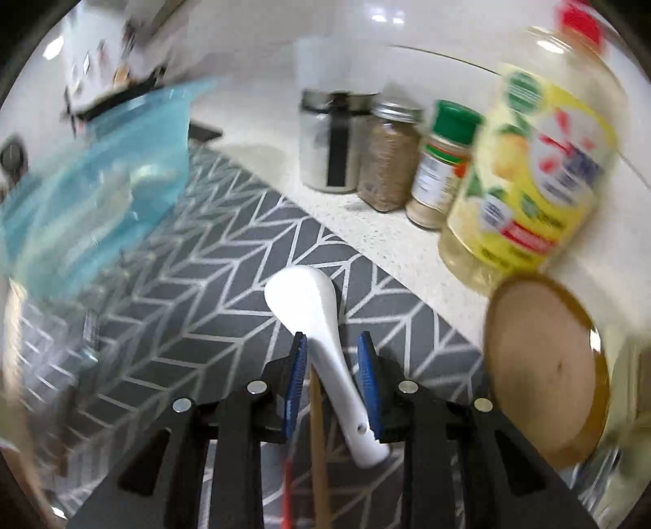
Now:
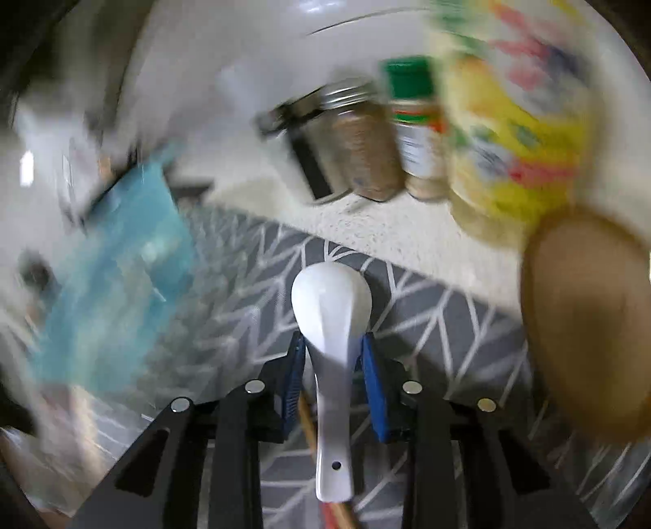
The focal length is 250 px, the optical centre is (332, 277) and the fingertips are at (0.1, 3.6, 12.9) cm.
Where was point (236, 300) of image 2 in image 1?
[215, 247]
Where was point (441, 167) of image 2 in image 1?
[446, 203]
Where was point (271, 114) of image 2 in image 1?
[325, 96]
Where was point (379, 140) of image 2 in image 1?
[405, 160]
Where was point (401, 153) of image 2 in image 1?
[416, 178]
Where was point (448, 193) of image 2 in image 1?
[442, 225]
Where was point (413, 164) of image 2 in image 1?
[423, 191]
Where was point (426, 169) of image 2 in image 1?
[432, 199]
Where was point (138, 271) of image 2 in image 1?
[120, 186]
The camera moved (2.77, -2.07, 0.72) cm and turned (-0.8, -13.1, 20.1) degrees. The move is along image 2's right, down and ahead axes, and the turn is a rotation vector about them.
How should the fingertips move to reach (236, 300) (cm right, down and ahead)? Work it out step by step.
Match in image 1: (215, 247)
Lens distortion: too large to triangulate
Estimated depth ≈ 20.0 cm
Right of the camera ≈ -8.1 cm
Down from the camera ≈ 2.0 cm
From the fingertips = (right, down, depth) − fingertips = (-8.1, 2.0, 20.0) − (0.1, 3.6, 12.9) = (-8.2, -1.6, 7.1) cm
Would the fingertips close on that exact spot? no
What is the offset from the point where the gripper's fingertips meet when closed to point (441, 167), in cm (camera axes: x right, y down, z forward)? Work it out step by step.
Match in image 1: (446, 203)
Lens distortion: too large to triangulate
Estimated depth ≈ 15.7 cm
Right of the camera ≈ 7.9 cm
Down from the camera ≈ -8.0 cm
From the fingertips = (right, down, depth) − fingertips = (7.9, -8.0, 15.7) − (0.1, 3.6, 12.9) = (7.8, -11.6, 2.8) cm
Would the fingertips close on that exact spot? no
